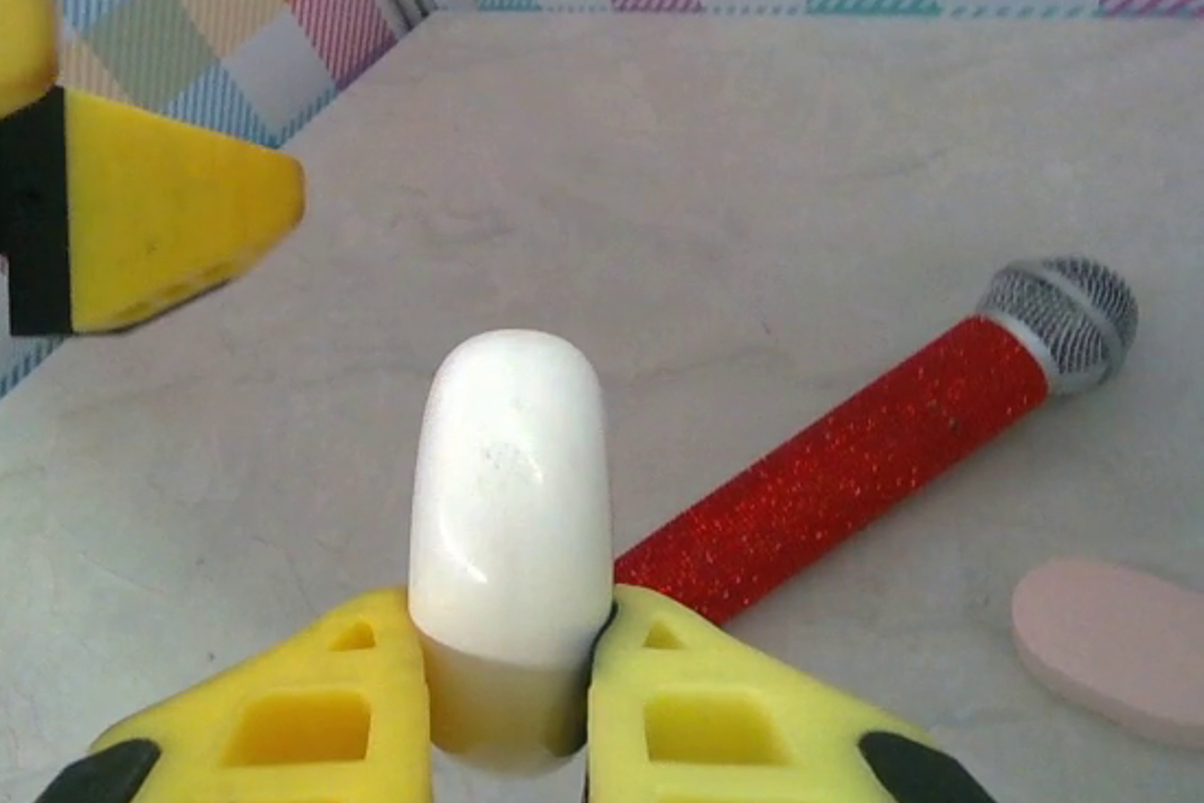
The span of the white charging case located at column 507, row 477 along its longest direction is 4.3 centimeters.
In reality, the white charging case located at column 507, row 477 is 1.9 centimeters wide.
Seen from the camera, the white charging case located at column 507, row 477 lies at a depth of 7.9 centimeters.
